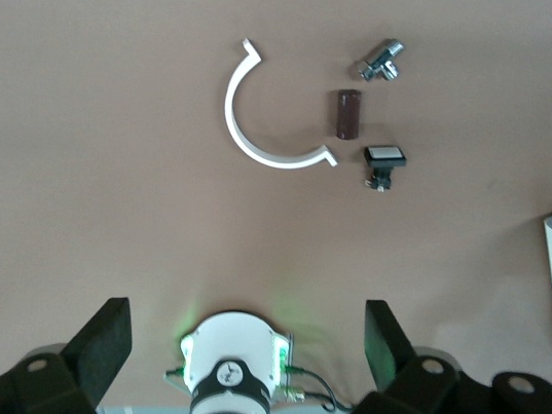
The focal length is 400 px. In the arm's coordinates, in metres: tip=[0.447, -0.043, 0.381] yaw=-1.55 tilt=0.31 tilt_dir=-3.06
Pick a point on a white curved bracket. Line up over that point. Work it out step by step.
White curved bracket: pixel (321, 154)
Where the gripper would land: (257, 104)
Gap right in the image ≈ 0.084 m
Gap up in the image ≈ -0.068 m
Image right, in the arm's axes = (cos(yaw), sin(yaw)) = (cos(-1.55), sin(-1.55)) = (0.021, -1.000)
Image up, in the arm's axes = (-sin(yaw), cos(yaw)) = (1.000, 0.021)
Move = gap right × image right + gap up × image up = 0.084 × (0.021, -1.000) + (-0.068) × (1.000, 0.021) = (-0.066, -0.085) m
Target = tip + move = (0.447, -0.043) + (-0.066, -0.085) = (0.381, -0.128) m
Distance to move = √((-0.066)² + (-0.085)²) = 0.108 m
Lined up already (within 0.02 m)? 0.108 ≥ 0.02, so no
